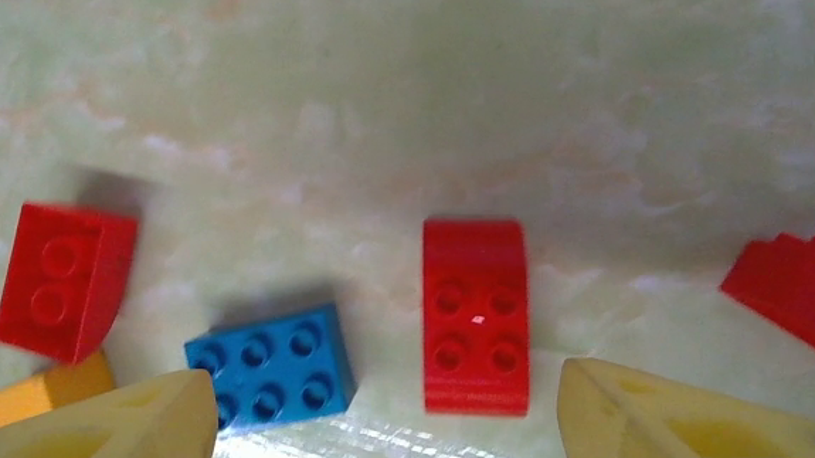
Based on the photo, which is closer to the gripper's fingertips: the blue six-stud brick located at column 270, row 365 or the red two-stud brick located at column 63, row 275?
(A) the blue six-stud brick
(B) the red two-stud brick
A
If the gripper were moved 0.04 metres forward, would its fingertips pass beyond the red four-stud brick located at column 476, row 315?
(A) Yes
(B) No
B
is the red four-stud brick located at column 476, row 315 right of my fingertips?
(A) Yes
(B) No
A
